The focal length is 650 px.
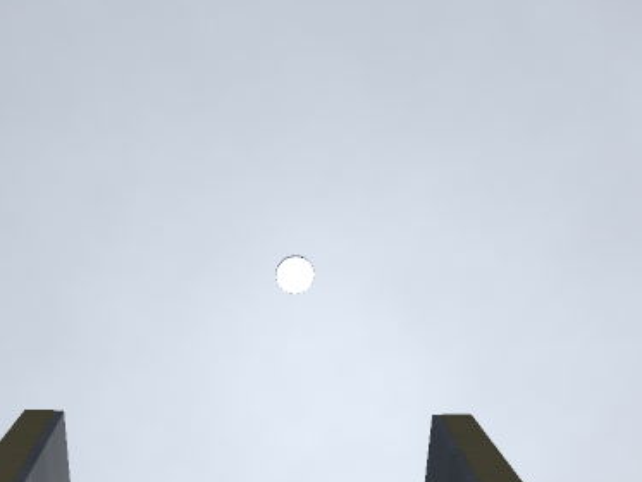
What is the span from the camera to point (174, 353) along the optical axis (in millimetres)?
309

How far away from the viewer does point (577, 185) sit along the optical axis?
31.6 cm

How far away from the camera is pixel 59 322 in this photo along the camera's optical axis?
29.9 cm

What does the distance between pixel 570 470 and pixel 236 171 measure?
23.3cm

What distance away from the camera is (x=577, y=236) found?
32.2cm

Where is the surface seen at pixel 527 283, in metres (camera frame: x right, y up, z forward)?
(0.097, -0.021, 0.324)

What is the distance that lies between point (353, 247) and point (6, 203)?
0.525ft

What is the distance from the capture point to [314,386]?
32.2cm

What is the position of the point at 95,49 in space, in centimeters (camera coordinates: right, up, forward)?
(-9.6, 8.1, 27.5)

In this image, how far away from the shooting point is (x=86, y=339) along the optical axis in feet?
0.99

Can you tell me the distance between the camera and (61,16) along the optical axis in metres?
0.27

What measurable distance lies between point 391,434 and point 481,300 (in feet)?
0.27

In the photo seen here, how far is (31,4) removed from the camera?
0.27 m

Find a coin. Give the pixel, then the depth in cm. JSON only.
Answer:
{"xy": [295, 274], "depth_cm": 30.6}
